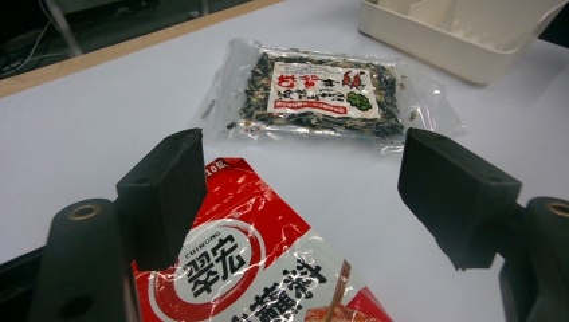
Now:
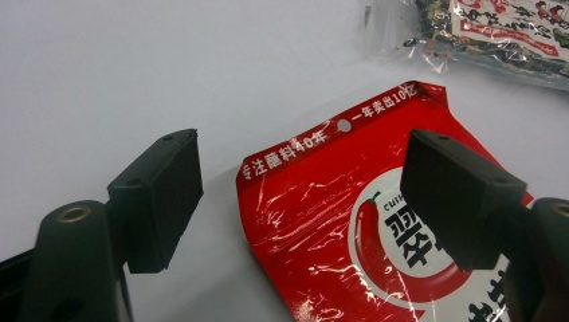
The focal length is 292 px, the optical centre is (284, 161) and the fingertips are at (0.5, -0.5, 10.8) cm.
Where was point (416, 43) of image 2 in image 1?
[235, 125]
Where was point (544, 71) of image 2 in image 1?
[332, 128]
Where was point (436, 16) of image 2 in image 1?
[258, 100]
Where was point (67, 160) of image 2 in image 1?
out of view
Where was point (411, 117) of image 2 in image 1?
[221, 183]
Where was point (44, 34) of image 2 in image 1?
out of view
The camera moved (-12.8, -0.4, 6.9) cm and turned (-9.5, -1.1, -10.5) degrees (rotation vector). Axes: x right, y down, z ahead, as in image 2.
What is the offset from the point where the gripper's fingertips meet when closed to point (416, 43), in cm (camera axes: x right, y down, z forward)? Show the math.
Match in image 1: (235, 125)
Lens distortion: small
Without the rotation = (235, 125) rotated by (9.5, 1.1, 10.5) degrees = (251, 67)
Parallax in x = 251 - 416 = -165 px
Pixels from centre = 251 - 284 = -33 px
Depth = (focal length * move right - pixels from centre * move ahead) / parallax = (292 * (-12.8) - (-33) * 6.9) / (-165) = (-3737.6 - (-227.7)) / (-165) = -3509.9 / (-165) = 21.3 cm
Right of the camera = (x - centre x) * depth / focal length = (416 - 284) * 21.3 / 292 = 9.6 cm
Down from the camera = (y - centre y) * depth / focal length = (43 - 161) * 21.3 / 292 = -8.6 cm
From the fingertips = (right, down, depth) - fingertips = (9.6, -8.6, 21.3) - (0.5, -0.5, 10.8) = (9.1, -8.1, 10.5) cm
Between the fingers? no
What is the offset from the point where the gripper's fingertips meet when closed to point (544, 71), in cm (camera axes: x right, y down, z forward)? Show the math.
Match in image 1: (332, 128)
Lens distortion: small
Without the rotation = (332, 128) rotated by (9.5, 1.1, 10.5) degrees = (349, 88)
Parallax in x = 349 - 544 = -195 px
Pixels from centre = 349 - 284 = 65 px
Depth = (focal length * move right - pixels from centre * move ahead) / parallax = (292 * (-12.8) - 65 * 6.9) / (-195) = (-3737.6 - 448.5) / (-195) = -4186.1 / (-195) = 21.5 cm
Right of the camera ≈ 19.3 cm
Down from the camera ≈ -6.7 cm
From the fingertips = (right, down, depth) - fingertips = (19.3, -6.7, 21.5) - (0.5, -0.5, 10.8) = (18.8, -6.2, 10.7) cm
Between the fingers? no
